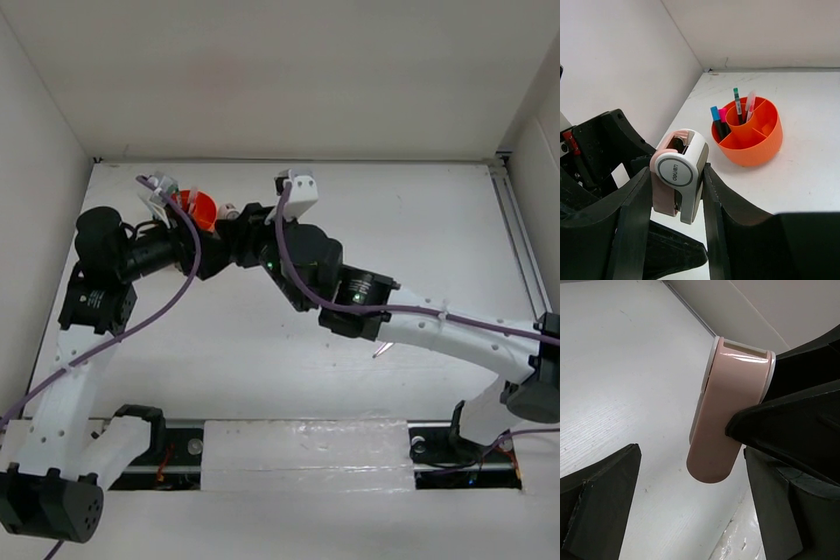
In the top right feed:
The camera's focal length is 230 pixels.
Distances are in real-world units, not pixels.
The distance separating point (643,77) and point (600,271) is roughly 69 cm.
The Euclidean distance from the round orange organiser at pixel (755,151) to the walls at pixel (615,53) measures 45 cm.
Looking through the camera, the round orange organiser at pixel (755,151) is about 48 cm away.
